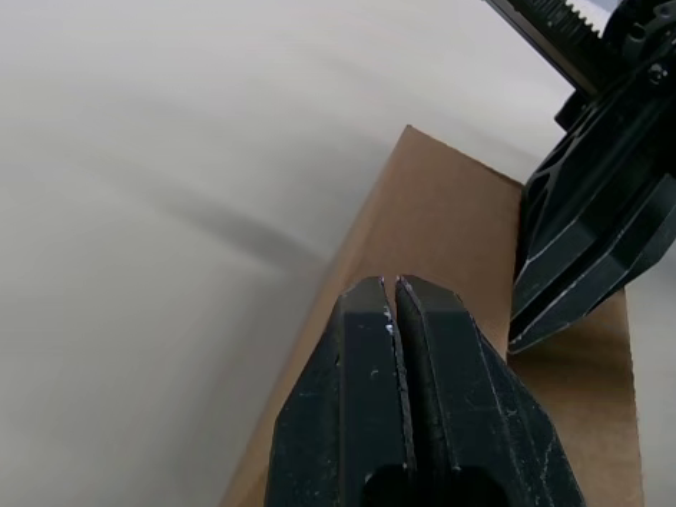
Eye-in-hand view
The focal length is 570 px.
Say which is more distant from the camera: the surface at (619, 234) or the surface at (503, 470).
the surface at (619, 234)
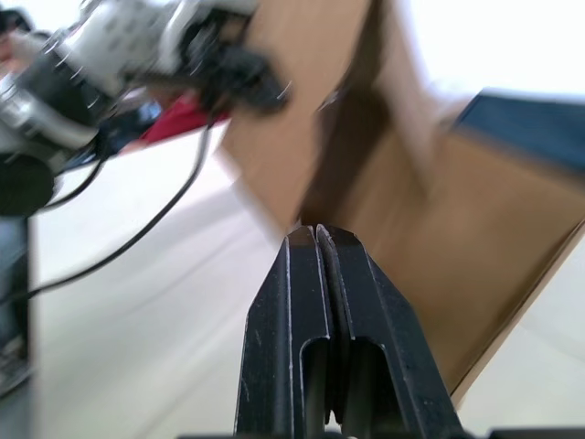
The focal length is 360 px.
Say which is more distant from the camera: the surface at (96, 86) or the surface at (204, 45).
the surface at (96, 86)
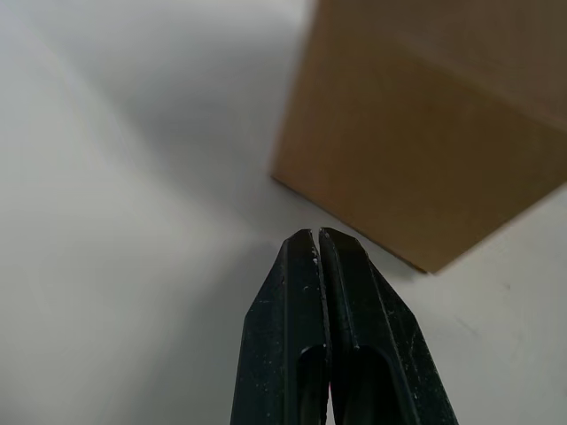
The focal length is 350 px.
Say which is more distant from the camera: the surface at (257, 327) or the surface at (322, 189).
the surface at (322, 189)
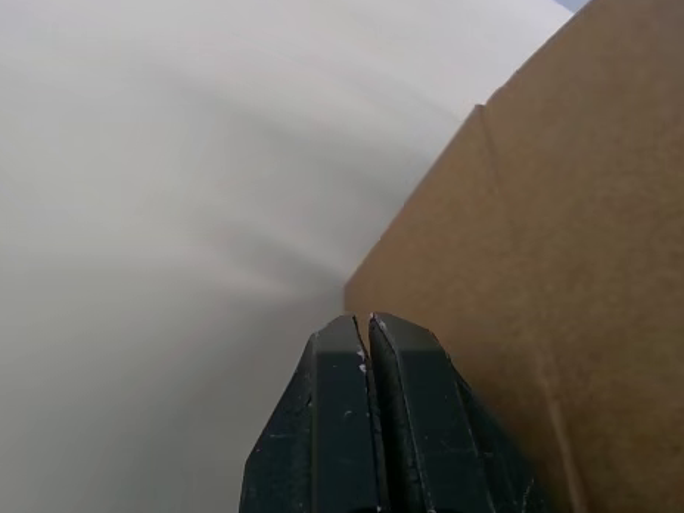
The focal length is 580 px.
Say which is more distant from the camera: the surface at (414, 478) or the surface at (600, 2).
the surface at (600, 2)
